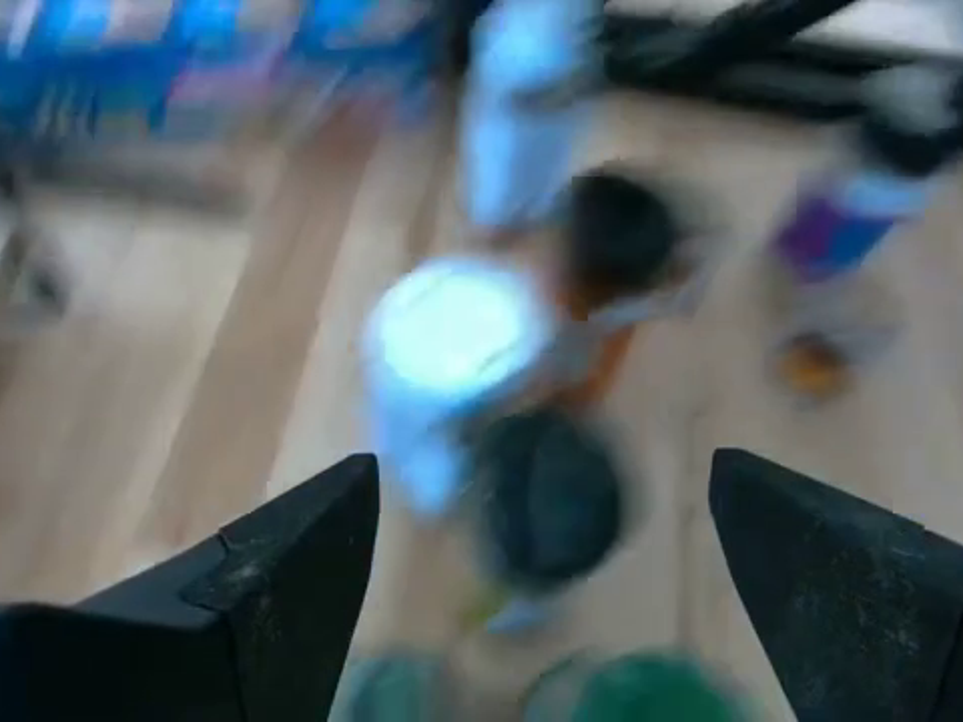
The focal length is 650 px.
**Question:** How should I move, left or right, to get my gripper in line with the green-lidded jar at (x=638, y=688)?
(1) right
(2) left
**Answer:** 1

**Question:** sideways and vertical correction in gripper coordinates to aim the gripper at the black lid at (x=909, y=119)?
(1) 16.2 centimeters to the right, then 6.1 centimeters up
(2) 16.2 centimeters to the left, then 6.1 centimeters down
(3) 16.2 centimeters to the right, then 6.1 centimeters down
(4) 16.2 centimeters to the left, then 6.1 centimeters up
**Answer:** 1

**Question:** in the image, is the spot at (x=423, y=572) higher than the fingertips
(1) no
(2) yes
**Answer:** 1

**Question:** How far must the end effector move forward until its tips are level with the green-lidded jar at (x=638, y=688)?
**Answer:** 0.9 centimeters

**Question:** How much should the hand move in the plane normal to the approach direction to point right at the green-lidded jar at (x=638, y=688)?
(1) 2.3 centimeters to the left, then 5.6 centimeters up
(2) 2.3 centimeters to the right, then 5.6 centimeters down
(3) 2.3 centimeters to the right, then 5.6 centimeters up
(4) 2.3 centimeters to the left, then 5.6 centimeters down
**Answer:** 2

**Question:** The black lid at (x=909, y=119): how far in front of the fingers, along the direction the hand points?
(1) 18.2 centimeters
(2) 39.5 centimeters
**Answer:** 1

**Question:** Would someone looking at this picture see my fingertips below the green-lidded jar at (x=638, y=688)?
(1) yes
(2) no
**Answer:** 2

